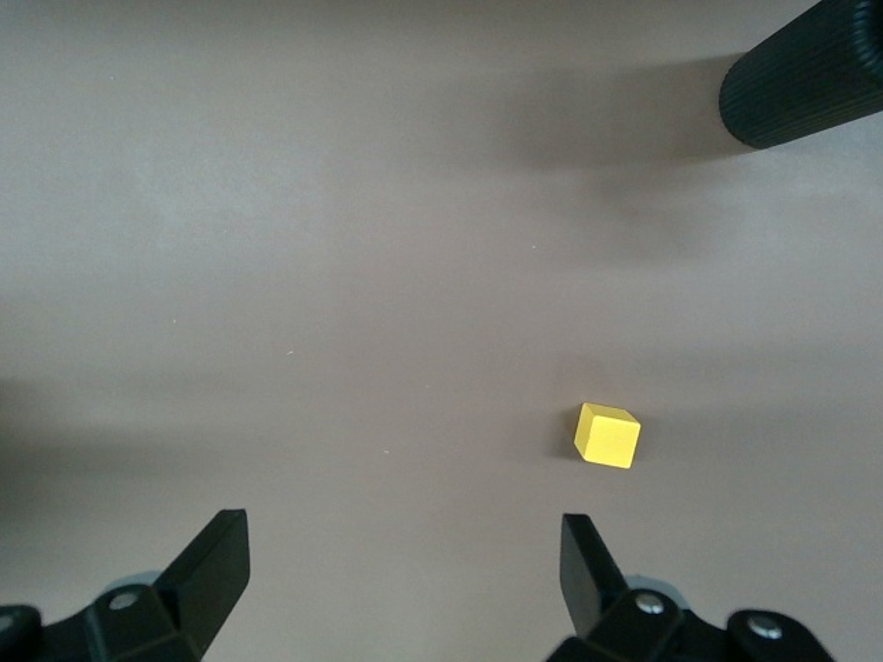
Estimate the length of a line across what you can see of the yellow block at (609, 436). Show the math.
Real size ≈ 6.5 cm
Opposite edges: (575, 428), (638, 444)
Size in the image = √((638 - 575)² + (444 - 428)²) = 65 px
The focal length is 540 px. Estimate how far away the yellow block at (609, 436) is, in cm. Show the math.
Distance = focal length · real size / size in the image = 540 · 6.5 / 65 = 54.0 cm
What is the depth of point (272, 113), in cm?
54.1
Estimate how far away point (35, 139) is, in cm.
55.1
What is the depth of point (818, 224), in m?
0.544
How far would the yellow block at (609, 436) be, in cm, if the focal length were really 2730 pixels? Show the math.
Distance = focal length · real size / size in the image = 2730 · 6.5 / 65 = 273.0 cm
